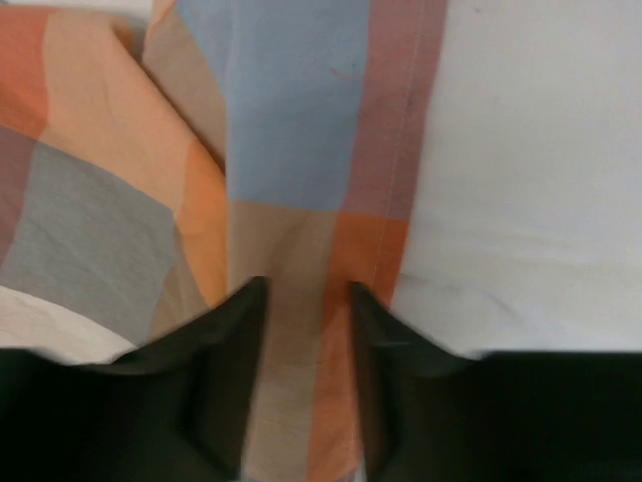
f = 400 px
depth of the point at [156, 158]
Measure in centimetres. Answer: I'd estimate 19.7 centimetres.
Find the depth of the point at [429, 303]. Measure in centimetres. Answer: The depth is 15.1 centimetres.
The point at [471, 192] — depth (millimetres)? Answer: The depth is 142 millimetres.
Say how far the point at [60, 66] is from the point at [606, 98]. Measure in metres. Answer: Best guess: 0.249 metres.
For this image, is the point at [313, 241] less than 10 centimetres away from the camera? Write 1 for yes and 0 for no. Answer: 0
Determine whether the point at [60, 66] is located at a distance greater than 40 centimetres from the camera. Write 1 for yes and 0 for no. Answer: 0
